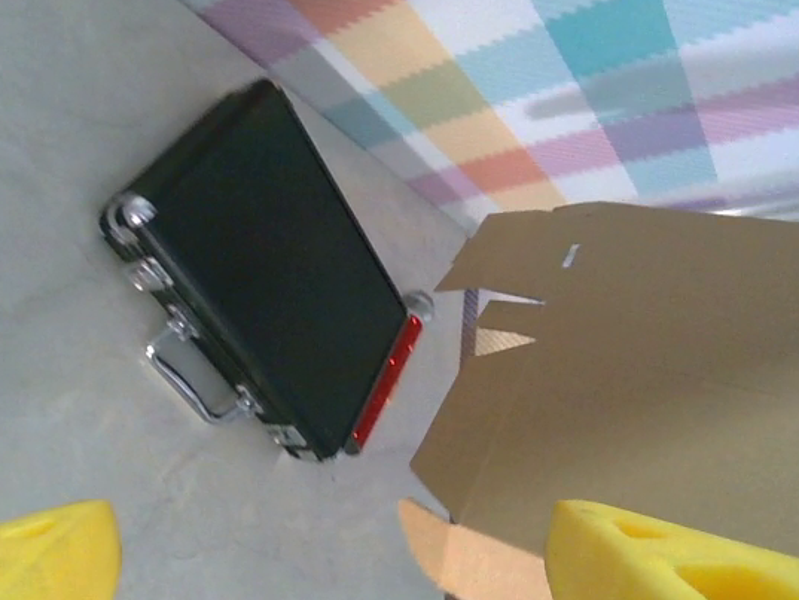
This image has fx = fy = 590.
Which way is the black case at (x=262, y=294) from the fingertips, left or right, and how far (inches)? Answer in JSON. Count right as positive. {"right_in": -2.1}
Is the black case at (x=262, y=294) still farther away than 9 inches along the line the tool tip is pointing? Answer in JSON. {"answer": true}
